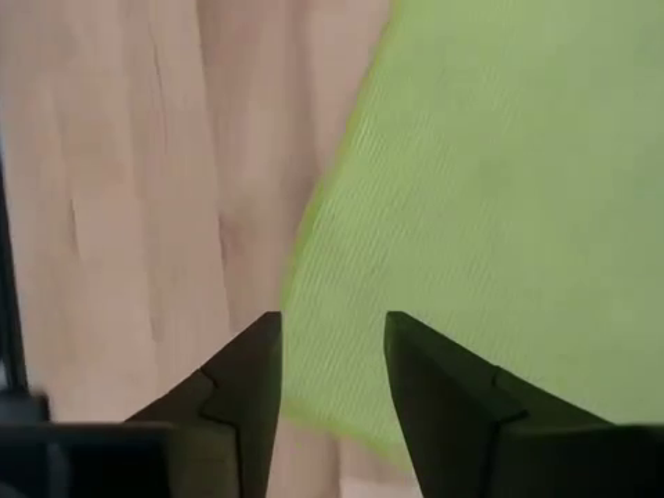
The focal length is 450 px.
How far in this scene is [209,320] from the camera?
20.3cm

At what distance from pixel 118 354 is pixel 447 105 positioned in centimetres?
19.6

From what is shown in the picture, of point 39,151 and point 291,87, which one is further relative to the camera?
point 39,151

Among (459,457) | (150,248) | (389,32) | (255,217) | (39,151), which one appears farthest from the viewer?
(39,151)

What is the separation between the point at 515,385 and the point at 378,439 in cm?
11.9

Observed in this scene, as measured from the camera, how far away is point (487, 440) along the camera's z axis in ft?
0.208

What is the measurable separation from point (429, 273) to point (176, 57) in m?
0.149

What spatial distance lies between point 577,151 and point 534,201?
20 mm

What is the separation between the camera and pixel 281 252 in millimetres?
188

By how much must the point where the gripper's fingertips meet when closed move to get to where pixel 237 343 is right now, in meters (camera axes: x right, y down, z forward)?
(-0.020, -0.002, -0.026)

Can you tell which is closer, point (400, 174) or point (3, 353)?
point (400, 174)

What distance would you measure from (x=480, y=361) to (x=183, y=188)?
16.3cm

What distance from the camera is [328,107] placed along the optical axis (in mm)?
177

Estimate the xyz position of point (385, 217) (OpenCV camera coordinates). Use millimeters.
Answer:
(20, -12, 171)

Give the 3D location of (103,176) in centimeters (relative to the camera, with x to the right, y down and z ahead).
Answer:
(-11.8, -3.7, 22.2)

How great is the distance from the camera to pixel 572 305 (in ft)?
0.496

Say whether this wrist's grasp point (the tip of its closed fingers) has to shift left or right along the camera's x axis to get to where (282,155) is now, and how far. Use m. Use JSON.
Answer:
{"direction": "left", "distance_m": 0.023}

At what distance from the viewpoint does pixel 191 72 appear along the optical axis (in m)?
0.199

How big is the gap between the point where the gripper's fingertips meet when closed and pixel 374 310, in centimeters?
6.7

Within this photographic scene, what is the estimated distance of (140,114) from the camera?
211 millimetres

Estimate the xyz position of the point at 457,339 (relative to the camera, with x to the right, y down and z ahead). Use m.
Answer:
(0.045, 0.033, 0.165)

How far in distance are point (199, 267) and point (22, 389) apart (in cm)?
15.0

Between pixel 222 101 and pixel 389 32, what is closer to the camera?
pixel 389 32

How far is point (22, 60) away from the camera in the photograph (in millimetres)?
239

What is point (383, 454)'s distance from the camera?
0.581 feet

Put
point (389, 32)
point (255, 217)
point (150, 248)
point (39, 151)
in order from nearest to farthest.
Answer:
1. point (389, 32)
2. point (255, 217)
3. point (150, 248)
4. point (39, 151)

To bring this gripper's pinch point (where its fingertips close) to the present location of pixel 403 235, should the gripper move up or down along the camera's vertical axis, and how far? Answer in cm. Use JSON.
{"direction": "up", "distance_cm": 2.5}
